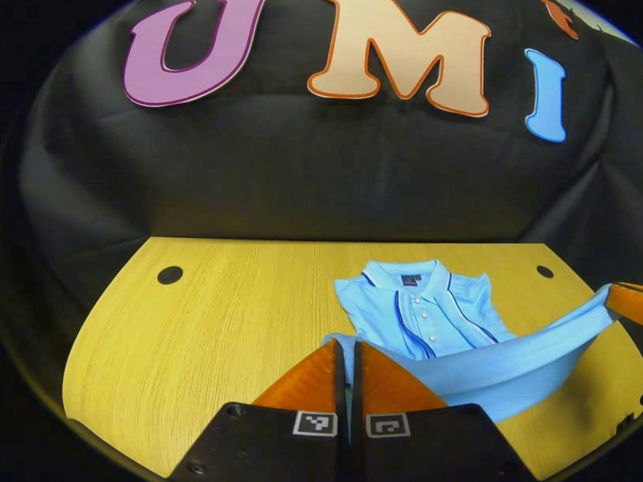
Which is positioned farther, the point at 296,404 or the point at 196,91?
the point at 196,91

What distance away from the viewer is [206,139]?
0.36 metres

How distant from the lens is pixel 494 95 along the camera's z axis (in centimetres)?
30.5

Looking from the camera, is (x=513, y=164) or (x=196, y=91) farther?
(x=513, y=164)

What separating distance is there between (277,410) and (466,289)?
0.41m

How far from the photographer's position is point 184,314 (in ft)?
1.08

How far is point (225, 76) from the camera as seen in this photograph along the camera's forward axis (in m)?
0.29

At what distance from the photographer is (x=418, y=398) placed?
0.08 metres

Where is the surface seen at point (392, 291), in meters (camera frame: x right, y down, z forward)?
(0.108, 0.088, 0.367)

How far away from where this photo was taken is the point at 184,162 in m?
0.38

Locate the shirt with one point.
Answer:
(480, 372)

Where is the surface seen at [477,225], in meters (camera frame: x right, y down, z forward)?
(0.347, -0.040, 0.484)

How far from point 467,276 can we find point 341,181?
0.31 metres

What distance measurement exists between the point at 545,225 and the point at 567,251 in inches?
4.78

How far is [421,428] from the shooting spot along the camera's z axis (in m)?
0.05

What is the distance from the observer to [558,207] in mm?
447

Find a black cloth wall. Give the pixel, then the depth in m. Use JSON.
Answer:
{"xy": [338, 176], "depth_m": 0.420}

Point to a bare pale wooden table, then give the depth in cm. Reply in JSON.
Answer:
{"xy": [204, 333], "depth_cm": 30.3}

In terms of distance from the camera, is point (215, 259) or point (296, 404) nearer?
point (296, 404)

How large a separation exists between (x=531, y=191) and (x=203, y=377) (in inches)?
28.55
